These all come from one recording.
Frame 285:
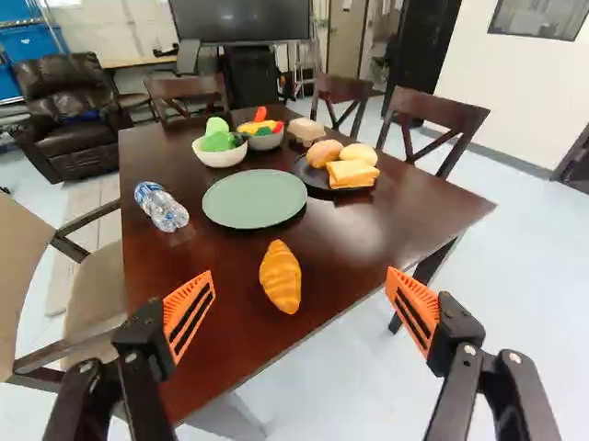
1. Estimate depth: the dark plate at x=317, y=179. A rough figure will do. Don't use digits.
Sixty-three centimetres.
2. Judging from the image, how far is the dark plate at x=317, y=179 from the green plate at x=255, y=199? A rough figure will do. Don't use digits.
Nineteen centimetres.
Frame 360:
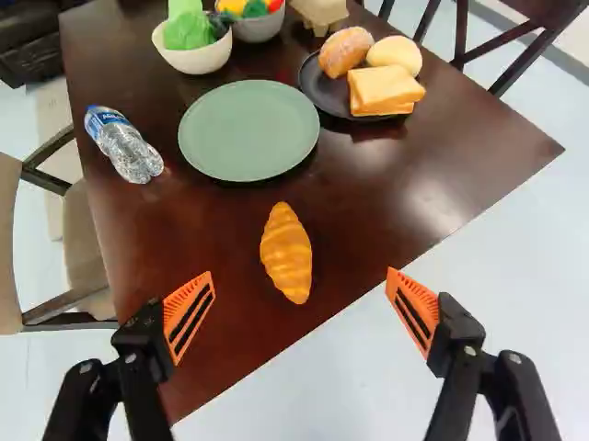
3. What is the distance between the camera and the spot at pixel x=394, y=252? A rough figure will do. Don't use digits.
Thirty-two centimetres.
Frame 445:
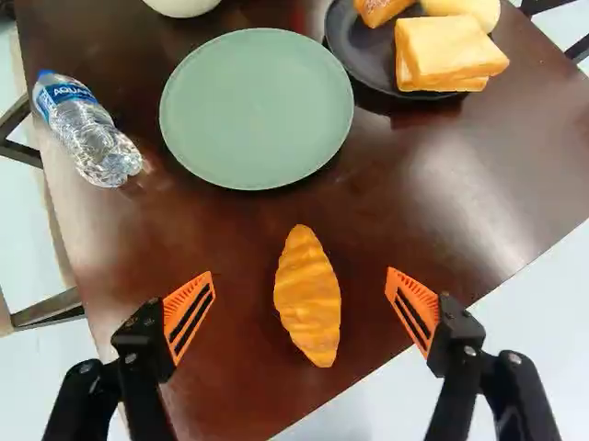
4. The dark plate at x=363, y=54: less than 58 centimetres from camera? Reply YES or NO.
YES.
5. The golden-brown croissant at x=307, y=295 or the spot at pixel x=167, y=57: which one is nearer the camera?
The golden-brown croissant at x=307, y=295.
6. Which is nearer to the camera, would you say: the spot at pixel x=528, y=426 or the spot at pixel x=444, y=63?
The spot at pixel x=528, y=426.
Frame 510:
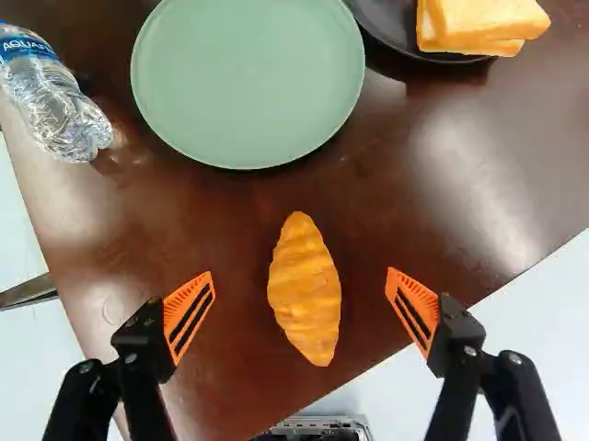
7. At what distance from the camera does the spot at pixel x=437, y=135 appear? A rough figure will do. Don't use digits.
Twenty-five centimetres.
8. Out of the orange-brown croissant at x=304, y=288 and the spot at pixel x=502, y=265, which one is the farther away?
The spot at pixel x=502, y=265.
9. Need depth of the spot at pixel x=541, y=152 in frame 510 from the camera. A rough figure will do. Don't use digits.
Twenty-five centimetres.
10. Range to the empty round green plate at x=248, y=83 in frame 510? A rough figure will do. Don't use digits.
Twenty-five centimetres.
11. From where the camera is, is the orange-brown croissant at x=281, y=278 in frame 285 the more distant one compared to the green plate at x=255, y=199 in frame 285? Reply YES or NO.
NO.
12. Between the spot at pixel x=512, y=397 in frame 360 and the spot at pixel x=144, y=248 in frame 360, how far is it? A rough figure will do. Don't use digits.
Forty centimetres.
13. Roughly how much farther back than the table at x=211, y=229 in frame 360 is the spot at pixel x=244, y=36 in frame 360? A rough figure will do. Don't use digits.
Seventeen centimetres.
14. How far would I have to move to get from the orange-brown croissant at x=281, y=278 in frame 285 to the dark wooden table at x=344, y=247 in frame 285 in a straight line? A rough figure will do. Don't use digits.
Sixteen centimetres.
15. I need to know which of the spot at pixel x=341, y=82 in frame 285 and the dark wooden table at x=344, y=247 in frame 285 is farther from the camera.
The spot at pixel x=341, y=82 in frame 285.
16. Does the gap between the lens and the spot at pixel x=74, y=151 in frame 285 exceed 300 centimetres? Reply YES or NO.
NO.
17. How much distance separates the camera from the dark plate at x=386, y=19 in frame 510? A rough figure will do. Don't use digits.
Twenty-six centimetres.
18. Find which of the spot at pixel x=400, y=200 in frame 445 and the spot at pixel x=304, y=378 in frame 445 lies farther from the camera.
The spot at pixel x=400, y=200 in frame 445.
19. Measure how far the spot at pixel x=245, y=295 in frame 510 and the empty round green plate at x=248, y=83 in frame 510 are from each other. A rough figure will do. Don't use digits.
Twenty-three centimetres.
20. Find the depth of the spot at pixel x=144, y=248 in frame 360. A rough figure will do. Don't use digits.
Thirty-two centimetres.
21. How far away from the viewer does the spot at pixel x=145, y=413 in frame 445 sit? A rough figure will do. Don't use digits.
Eight centimetres.
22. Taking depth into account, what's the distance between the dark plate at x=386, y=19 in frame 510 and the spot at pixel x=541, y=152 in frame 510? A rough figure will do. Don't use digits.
Twenty-four centimetres.
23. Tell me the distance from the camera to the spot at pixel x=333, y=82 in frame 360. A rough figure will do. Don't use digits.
Forty-seven centimetres.
